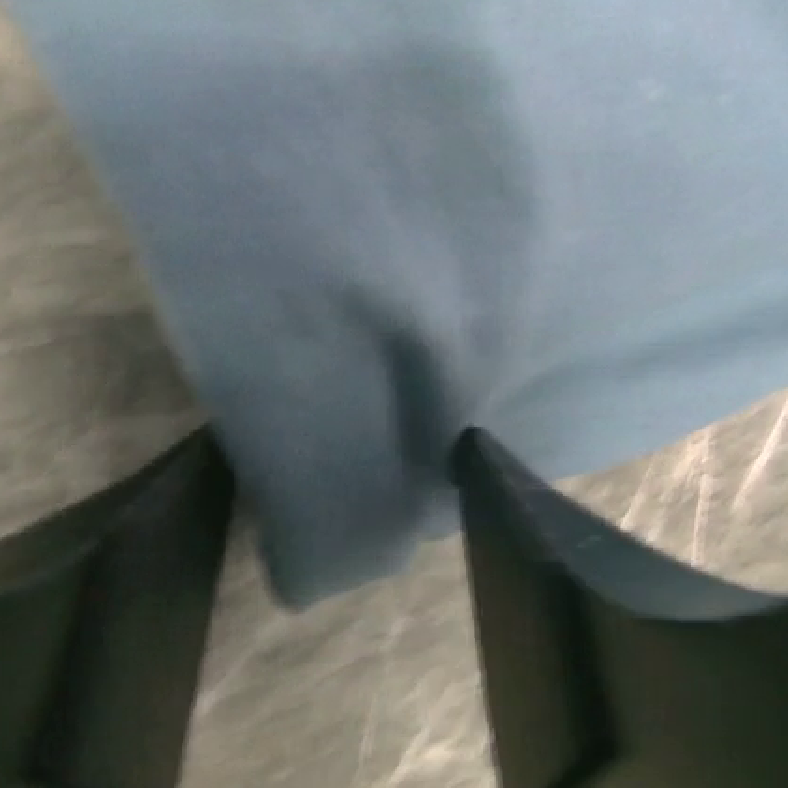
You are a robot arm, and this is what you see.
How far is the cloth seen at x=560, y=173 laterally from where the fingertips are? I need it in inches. Roughly 1.8 inches right for the cloth seen at x=560, y=173.
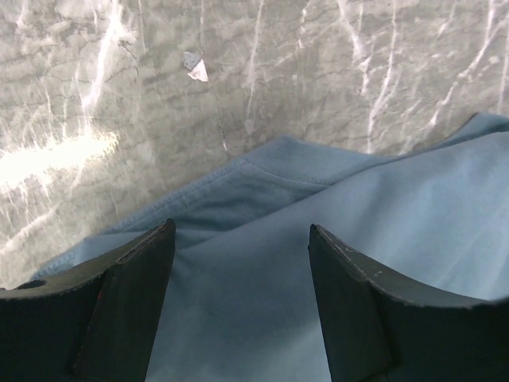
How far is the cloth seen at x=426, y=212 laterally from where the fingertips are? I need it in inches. Roughly 4.5 inches right for the cloth seen at x=426, y=212.
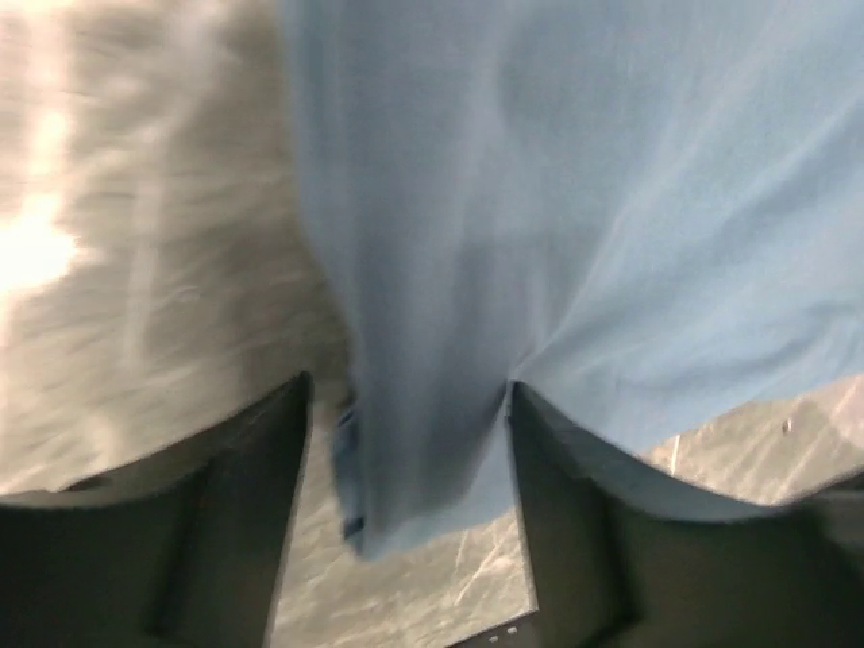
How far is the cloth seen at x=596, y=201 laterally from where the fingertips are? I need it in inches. Roughly 2.2 inches right for the cloth seen at x=596, y=201.
